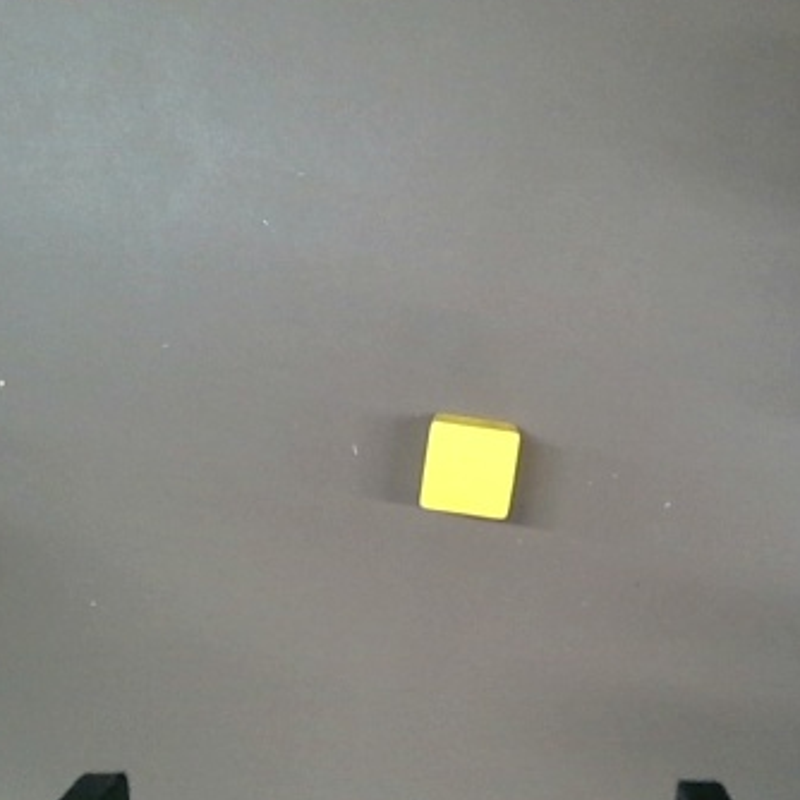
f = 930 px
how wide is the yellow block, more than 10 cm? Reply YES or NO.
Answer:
NO
